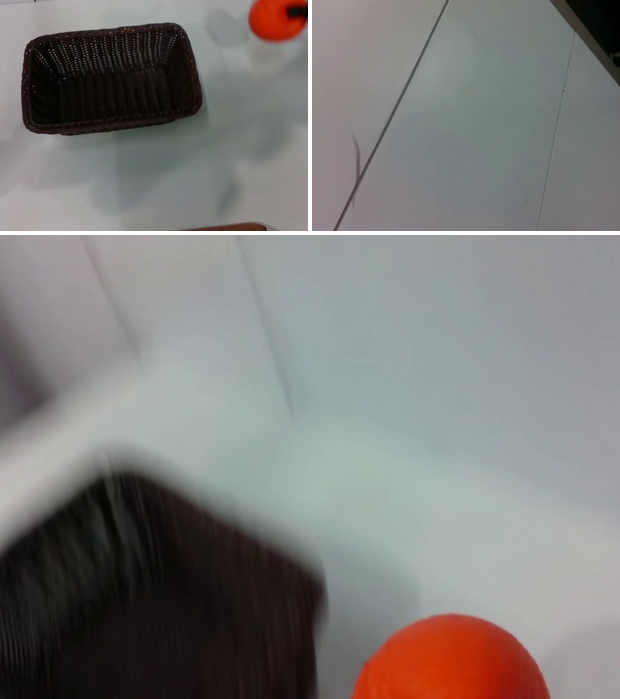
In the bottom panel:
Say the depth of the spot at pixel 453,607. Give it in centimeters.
roughly 46.7 centimeters
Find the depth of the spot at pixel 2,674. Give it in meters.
roughly 0.480 meters
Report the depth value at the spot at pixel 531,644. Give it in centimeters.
roughly 42.6 centimeters
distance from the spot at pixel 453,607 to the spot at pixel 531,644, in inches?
roughly 2.5 inches
